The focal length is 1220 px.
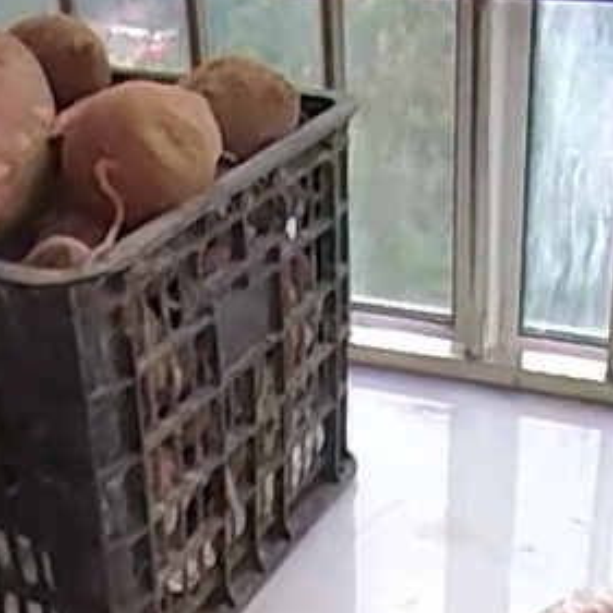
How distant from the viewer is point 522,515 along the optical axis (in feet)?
2.993

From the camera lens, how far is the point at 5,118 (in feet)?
2.129

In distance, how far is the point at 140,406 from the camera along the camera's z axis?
0.666 m

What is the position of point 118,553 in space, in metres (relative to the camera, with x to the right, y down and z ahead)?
(-0.105, 0.138, 0.680)

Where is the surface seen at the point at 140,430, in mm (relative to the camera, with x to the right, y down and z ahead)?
(-91, 69, 668)

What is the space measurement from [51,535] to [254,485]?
0.166 metres

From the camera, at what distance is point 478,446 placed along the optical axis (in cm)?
100.7

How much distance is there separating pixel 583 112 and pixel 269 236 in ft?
1.219

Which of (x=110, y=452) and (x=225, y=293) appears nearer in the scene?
(x=110, y=452)

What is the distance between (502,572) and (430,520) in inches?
3.26

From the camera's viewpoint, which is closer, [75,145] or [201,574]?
[75,145]

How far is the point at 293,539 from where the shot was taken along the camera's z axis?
2.881 ft

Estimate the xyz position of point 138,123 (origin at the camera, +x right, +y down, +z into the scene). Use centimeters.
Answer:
(-8.8, -9.6, 63.1)

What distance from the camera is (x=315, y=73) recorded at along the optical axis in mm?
1074

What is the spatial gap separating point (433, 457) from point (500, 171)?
0.249m

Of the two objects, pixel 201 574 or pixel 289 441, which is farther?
pixel 289 441

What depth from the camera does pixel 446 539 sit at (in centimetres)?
88.5

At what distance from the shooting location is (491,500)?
94.6 cm

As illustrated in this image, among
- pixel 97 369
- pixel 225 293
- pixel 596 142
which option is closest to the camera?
pixel 97 369

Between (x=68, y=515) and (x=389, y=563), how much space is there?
27.5 centimetres

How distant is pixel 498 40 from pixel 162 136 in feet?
1.321

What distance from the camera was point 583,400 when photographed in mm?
1026

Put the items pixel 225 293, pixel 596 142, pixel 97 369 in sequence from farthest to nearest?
pixel 596 142
pixel 225 293
pixel 97 369
